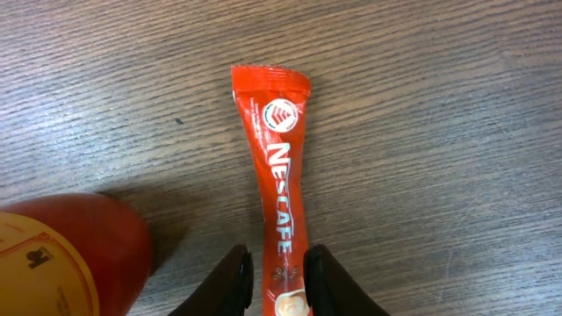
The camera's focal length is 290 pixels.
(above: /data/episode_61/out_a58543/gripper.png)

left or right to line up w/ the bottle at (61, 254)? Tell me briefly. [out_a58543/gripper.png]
The bottle at (61, 254)? left.

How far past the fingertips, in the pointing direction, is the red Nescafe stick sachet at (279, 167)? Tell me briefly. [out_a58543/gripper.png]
Estimated 3.2cm.

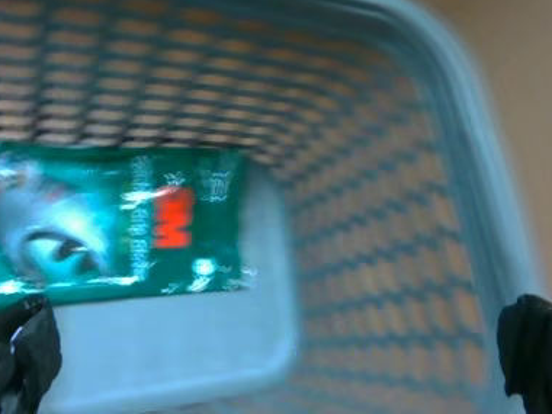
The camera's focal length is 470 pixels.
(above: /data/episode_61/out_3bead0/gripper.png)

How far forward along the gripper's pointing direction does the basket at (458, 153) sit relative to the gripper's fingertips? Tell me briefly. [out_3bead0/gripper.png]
23.1cm forward.

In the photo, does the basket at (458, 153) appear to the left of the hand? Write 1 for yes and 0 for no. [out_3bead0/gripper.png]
0

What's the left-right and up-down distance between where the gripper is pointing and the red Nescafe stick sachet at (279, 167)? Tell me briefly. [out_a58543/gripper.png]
Approximately 0.0cm to the right and 1.8cm up.

